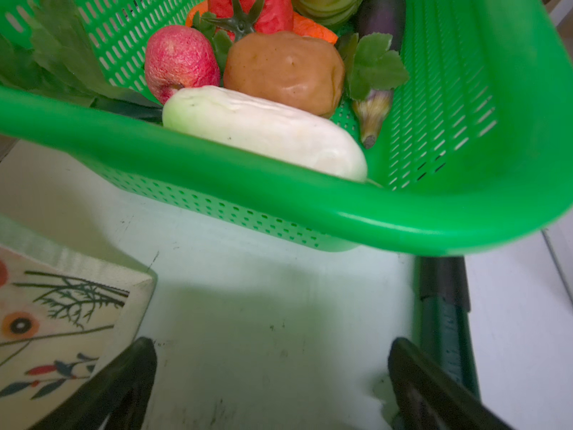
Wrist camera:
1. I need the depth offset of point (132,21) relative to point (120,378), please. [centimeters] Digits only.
10.4
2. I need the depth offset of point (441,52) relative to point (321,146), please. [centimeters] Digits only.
2.7
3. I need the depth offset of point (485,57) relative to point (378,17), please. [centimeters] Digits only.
-11.1
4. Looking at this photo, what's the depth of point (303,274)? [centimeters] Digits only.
15.0
